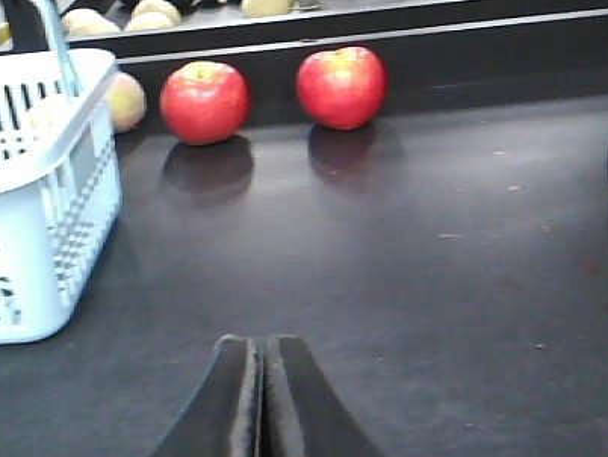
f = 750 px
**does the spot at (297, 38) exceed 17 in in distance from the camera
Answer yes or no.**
Yes.

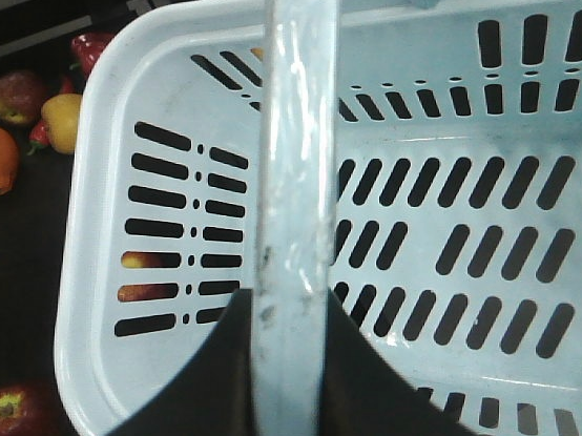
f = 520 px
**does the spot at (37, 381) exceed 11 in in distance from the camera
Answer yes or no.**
Yes.

